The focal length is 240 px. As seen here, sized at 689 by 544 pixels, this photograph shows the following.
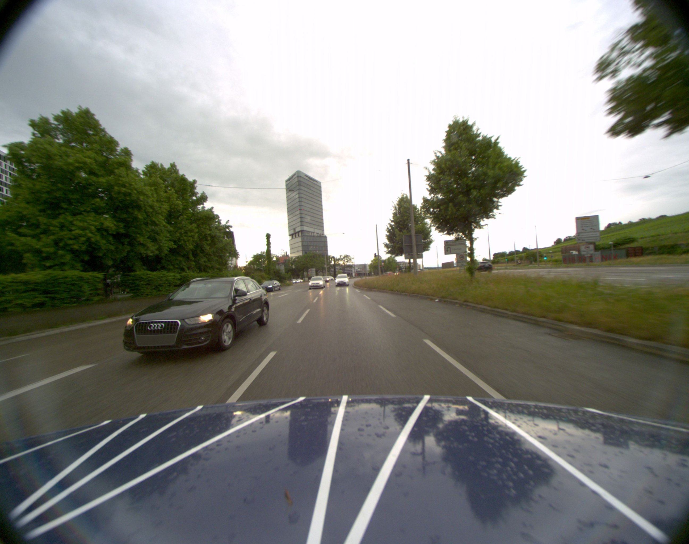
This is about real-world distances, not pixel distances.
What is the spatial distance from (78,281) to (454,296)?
18174mm

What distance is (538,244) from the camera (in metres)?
69.0

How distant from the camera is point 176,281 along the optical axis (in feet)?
61.6

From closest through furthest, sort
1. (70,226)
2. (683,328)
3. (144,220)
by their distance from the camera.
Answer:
1. (683,328)
2. (70,226)
3. (144,220)

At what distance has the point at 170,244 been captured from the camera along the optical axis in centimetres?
1908

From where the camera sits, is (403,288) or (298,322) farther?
(403,288)

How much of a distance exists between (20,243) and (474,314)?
20.2m

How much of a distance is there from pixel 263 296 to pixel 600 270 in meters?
27.5

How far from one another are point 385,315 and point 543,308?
4.90m

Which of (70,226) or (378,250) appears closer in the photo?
(70,226)

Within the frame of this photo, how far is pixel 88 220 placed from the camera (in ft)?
43.2

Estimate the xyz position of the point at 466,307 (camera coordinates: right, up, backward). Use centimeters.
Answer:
(485, -134, -974)

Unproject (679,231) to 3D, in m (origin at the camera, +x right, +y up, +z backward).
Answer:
(75.50, 9.83, -54.69)

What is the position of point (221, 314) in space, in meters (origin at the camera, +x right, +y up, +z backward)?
(-2.63, -0.84, -5.09)

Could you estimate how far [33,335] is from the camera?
9271 mm

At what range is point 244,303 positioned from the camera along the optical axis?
20.7ft

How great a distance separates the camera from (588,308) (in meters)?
6.24

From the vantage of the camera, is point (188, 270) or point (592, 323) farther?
point (188, 270)

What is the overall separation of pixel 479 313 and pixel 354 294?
1087 cm

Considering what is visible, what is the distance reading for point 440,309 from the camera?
34.7ft

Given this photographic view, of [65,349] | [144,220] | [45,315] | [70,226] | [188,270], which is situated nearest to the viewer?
[65,349]

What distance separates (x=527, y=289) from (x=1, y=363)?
53.6ft

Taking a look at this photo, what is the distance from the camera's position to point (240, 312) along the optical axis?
230 inches
